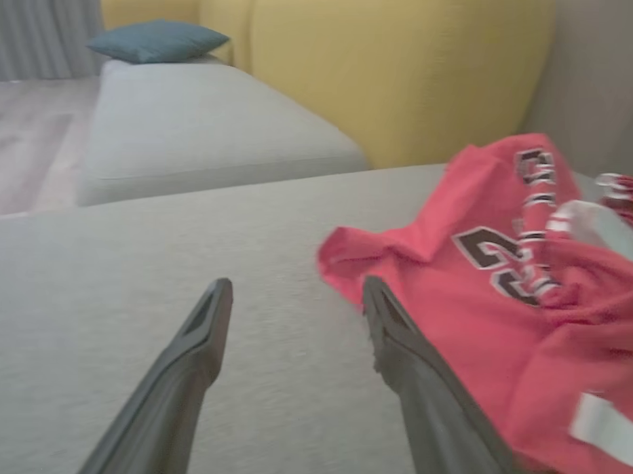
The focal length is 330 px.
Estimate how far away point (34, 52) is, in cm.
269.3
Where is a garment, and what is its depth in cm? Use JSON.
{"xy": [547, 319], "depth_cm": 22.0}
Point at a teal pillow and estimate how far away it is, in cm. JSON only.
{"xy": [161, 41], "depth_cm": 137.0}
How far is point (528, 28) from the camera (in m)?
0.567
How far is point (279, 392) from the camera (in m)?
0.194
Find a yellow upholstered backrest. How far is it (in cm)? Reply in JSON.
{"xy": [414, 70], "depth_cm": 59.1}
